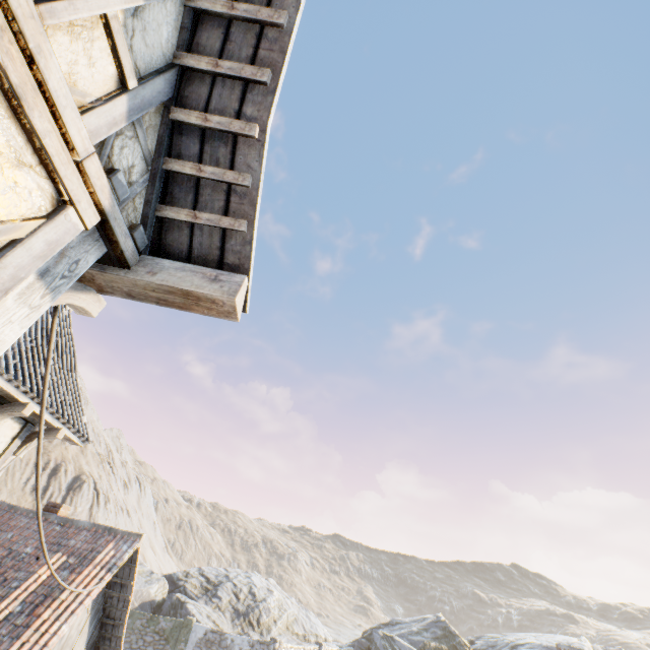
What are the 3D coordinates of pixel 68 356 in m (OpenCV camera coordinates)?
(-5.52, 0.69, 7.00)

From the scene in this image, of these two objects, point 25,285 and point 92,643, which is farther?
point 92,643

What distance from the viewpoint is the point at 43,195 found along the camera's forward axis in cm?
166

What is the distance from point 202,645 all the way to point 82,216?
29.6 metres

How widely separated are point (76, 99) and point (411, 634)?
137 ft

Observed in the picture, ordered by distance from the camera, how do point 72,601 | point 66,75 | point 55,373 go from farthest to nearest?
point 72,601 → point 55,373 → point 66,75

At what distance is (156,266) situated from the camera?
2.34m

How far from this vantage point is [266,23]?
238 centimetres

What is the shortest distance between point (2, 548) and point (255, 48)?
12148 millimetres

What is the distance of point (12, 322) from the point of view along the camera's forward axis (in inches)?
64.7

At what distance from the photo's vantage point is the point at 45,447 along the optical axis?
50.9 metres

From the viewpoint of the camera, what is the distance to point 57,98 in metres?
1.53

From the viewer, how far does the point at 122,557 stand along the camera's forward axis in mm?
8523

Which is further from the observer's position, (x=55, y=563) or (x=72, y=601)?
(x=55, y=563)

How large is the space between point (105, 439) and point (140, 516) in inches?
783

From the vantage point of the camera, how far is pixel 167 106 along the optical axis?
94.0 inches

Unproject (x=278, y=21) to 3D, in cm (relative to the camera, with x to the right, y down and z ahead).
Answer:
(-33, -220, 235)

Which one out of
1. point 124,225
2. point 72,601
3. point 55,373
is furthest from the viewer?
point 72,601

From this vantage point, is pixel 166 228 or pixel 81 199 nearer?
pixel 81 199

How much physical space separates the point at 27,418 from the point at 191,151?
5.63 m

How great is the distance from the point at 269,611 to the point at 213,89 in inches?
1522

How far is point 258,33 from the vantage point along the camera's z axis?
7.89 ft

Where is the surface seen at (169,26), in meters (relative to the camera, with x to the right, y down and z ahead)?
(-1.09, -2.08, 2.27)
